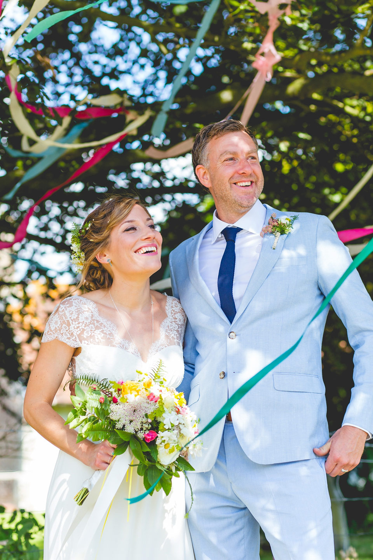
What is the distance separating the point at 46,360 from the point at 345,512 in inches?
140

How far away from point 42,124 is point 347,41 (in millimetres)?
2693

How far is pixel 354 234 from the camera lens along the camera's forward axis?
3.88 m

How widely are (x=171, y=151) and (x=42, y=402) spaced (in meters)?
2.59

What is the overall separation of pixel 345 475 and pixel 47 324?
3.66 metres

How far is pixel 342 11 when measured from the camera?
446 cm

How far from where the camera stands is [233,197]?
2.65 meters

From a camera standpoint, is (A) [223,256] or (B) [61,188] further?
(B) [61,188]

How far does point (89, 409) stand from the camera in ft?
6.58

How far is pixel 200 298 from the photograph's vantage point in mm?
2561

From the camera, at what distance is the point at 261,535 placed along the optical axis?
459 centimetres

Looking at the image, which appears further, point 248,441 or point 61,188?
point 61,188

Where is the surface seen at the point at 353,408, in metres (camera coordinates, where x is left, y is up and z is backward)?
(-0.66, -0.51, -2.09)

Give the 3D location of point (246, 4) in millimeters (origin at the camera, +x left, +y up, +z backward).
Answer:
(-507, 2323, -4469)

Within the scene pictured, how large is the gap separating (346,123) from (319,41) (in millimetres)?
745

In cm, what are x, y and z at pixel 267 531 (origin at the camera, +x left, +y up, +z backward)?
(-34, -105, -221)

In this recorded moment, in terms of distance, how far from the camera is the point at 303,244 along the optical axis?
2400 mm

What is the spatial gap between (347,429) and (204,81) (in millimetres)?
3534

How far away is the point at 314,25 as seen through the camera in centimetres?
459

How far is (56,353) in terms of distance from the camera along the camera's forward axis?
2430 mm

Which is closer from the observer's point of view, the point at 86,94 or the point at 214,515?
the point at 214,515
